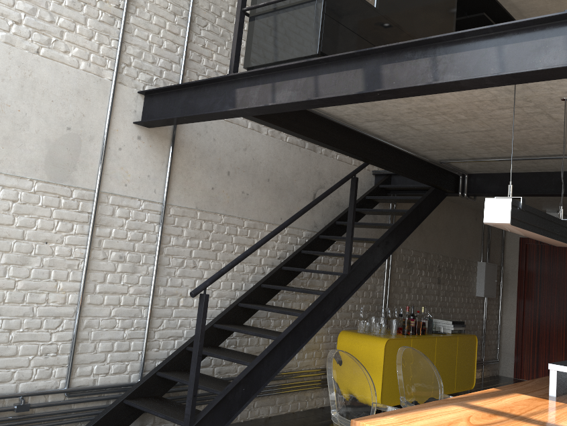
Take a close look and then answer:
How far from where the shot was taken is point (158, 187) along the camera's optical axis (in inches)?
177

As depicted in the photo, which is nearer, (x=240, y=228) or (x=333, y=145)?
(x=333, y=145)

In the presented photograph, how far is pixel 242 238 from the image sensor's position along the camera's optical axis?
519cm

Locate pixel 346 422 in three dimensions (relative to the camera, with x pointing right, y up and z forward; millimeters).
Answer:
(291, -959, 2799)

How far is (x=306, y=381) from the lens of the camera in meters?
5.84

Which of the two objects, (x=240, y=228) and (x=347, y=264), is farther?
(x=240, y=228)

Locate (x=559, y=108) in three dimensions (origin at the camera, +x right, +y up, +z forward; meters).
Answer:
(1.70, 0.64, 3.61)

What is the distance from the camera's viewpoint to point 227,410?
12.6 feet

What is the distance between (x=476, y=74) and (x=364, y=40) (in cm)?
119

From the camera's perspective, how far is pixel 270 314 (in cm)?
548

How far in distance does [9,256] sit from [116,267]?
0.77m

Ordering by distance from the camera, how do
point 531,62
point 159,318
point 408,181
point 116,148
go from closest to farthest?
1. point 531,62
2. point 116,148
3. point 159,318
4. point 408,181

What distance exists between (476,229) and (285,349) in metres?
5.57

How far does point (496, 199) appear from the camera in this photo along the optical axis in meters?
2.65

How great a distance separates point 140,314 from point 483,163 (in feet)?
10.9

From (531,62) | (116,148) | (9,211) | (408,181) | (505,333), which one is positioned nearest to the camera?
(531,62)

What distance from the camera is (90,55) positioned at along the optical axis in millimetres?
4039

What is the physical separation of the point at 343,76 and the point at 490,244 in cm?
695

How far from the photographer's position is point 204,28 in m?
4.80

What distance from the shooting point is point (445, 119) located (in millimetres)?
4136

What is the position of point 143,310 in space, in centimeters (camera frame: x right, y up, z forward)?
(-103, -71, 443)

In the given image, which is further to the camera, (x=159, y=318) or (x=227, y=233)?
(x=227, y=233)

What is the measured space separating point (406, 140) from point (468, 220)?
4.28 metres
